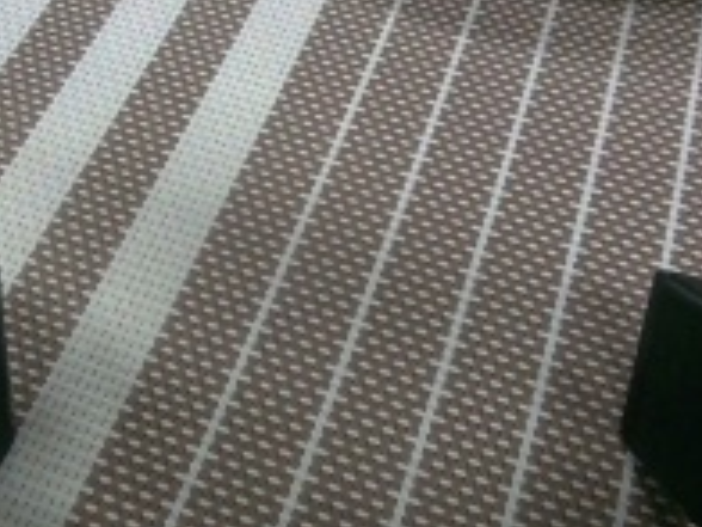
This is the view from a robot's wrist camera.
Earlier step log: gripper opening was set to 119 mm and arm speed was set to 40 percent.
### Any idea how far the striped placemat @ x=342, y=209 is from pixel x=148, y=249? A rough figure will do.
around 3 cm

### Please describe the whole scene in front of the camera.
A woven surface with brown and pale stripes fills nearly the whole view. Some of the pale stripes are wide bands and others are thin lines, all running diagonally. Dark parts, probably the gripper's fingers, show at the left and right edges, and nothing is resting on the surface between them.

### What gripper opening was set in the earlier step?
The gripper opening was set to 119 mm.

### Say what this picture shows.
It shows a close view of a brown woven surface with pale stripes, with dark shapes at the left and right edges.

